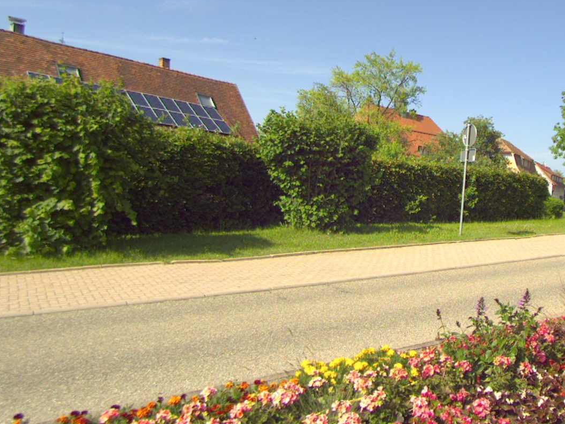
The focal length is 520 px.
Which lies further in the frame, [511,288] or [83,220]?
[83,220]

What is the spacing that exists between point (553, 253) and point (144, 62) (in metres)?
29.9

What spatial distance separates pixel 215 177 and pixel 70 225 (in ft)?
14.0

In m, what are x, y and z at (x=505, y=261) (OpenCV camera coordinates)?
(4.54, 0.98, 10.28)

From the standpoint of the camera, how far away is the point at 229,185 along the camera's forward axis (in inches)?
552

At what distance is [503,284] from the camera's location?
25.9 ft

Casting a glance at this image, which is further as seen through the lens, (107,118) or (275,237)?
(275,237)

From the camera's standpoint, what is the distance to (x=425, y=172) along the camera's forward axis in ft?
60.2

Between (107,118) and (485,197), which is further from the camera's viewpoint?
(485,197)

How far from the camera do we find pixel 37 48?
30.8m

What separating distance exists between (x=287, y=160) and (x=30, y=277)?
232 inches

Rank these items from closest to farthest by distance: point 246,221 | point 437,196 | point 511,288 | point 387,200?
point 511,288
point 246,221
point 387,200
point 437,196

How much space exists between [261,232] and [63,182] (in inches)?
178

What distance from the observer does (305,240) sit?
11.5 m

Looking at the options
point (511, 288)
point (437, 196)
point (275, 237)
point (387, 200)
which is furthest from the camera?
point (437, 196)

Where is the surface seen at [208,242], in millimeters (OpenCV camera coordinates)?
(-1517, 615, 11411)

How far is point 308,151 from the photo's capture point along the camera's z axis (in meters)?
12.5

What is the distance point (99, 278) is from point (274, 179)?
5.78 m

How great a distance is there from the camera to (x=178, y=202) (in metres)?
12.8

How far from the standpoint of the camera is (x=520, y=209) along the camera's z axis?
75.4ft

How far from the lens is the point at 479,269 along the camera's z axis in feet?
30.7

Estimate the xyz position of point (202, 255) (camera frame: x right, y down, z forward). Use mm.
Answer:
(-1415, 756, 9916)

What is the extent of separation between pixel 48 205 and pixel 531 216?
18.6 m
